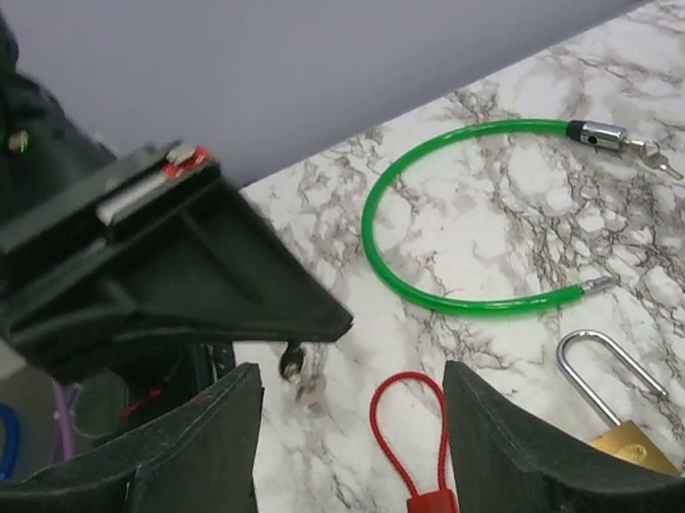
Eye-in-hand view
> How far across, left or right, is the brass padlock located at x=626, y=442 from the jaws?
It's 173 millimeters to the right.
> How much more must the gripper move forward for its fingers to be level with the brass padlock located at x=626, y=442?
67 millimeters ahead.
